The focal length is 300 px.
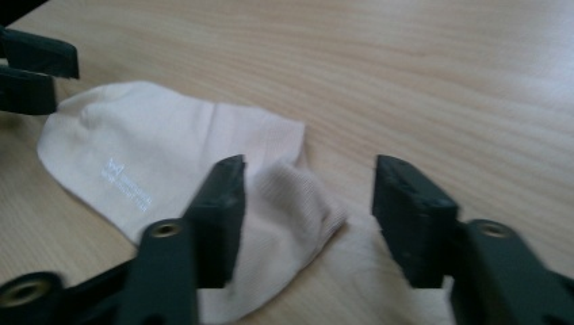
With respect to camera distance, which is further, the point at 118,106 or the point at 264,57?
the point at 264,57

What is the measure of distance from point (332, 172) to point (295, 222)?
0.03 metres

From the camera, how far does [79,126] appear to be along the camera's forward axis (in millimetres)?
185

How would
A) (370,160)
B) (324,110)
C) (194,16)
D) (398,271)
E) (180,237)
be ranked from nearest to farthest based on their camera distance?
(180,237)
(398,271)
(370,160)
(324,110)
(194,16)

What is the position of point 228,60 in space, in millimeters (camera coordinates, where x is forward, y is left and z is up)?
(212, 42, 74)

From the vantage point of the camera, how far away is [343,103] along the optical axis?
0.16m

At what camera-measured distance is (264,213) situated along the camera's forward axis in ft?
0.40

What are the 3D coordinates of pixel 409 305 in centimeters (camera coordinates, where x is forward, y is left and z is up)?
(10.2, -4.3, -5.0)

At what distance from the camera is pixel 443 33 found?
0.580 ft

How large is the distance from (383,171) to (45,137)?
0.698 ft

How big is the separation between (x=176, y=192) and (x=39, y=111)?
0.11 meters

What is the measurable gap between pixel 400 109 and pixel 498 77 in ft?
0.17

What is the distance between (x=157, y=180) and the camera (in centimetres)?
15.3

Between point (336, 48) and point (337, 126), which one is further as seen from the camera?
point (336, 48)

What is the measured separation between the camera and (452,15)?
0.18 meters

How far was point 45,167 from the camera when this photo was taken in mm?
190

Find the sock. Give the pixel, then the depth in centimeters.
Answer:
(168,163), 15.4 centimeters

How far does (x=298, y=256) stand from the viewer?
11.7cm
